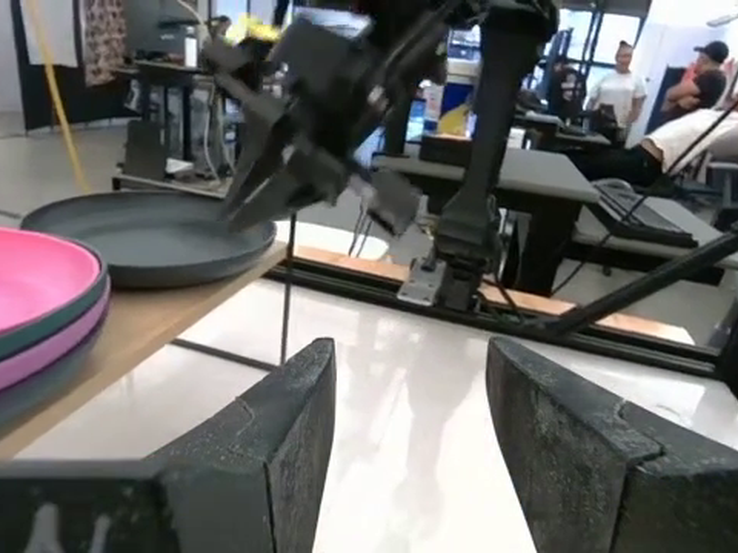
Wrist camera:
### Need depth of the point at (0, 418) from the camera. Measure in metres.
About 0.197 m from the camera.

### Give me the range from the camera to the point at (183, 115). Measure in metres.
Approximately 4.006 m.

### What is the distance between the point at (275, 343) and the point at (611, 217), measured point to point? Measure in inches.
They're about 30.2 in apart.

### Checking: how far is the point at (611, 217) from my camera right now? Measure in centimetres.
That's 101.7 cm.

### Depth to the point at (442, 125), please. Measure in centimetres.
Roughly 117.9 cm.

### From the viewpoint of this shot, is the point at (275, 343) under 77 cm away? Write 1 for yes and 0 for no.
1

